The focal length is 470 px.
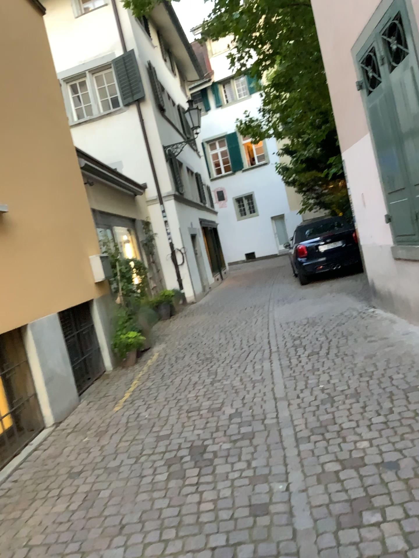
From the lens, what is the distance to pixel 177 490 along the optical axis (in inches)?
106

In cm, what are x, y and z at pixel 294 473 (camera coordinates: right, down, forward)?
(48, 112, 262)

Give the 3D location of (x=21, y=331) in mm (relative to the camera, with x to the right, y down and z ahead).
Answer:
(-1676, 525, 4199)

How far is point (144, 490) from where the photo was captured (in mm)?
2777

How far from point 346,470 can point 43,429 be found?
9.57 ft

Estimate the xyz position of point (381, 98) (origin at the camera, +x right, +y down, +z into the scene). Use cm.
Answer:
(165, -167, 445)

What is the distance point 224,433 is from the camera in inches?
133

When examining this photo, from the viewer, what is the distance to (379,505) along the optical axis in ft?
7.13

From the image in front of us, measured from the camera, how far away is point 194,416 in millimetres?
3857

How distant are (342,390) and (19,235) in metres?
3.17

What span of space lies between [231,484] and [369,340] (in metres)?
2.73

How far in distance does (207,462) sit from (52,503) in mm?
973

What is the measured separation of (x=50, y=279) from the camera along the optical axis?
488 cm

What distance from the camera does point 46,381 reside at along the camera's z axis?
4.39 m

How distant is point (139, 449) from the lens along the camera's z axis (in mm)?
3402

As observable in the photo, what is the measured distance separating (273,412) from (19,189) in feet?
10.6

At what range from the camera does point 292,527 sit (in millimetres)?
2154
